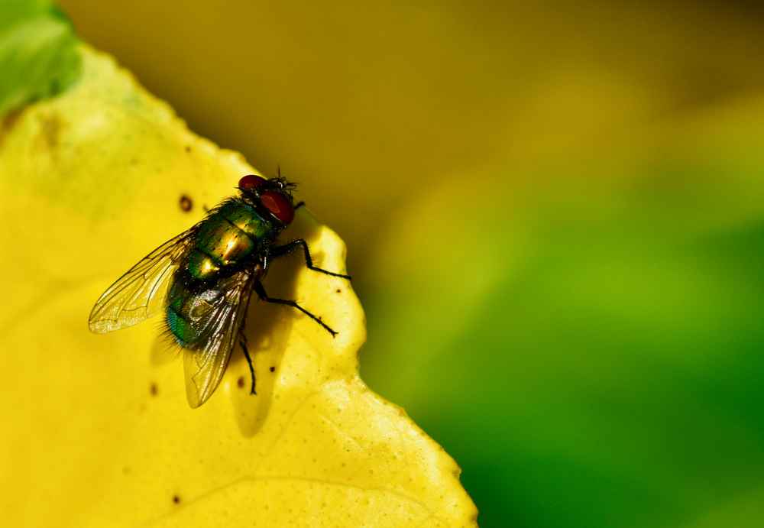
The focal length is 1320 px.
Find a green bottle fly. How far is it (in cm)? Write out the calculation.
Pixel: (210, 282)
Endpoints: (102, 332), (292, 186)
Size in pixels = √((292 − 102)² + (332 − 186)²) = 240 px
Physical size ≈ 1.1 cm
Depth = focal length × physical size ÷ size in pixels = 1320 × 1.1 ÷ 240 = 6.1 cm
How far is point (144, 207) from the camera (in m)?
0.054
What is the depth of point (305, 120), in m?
0.078
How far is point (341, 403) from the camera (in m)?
0.050
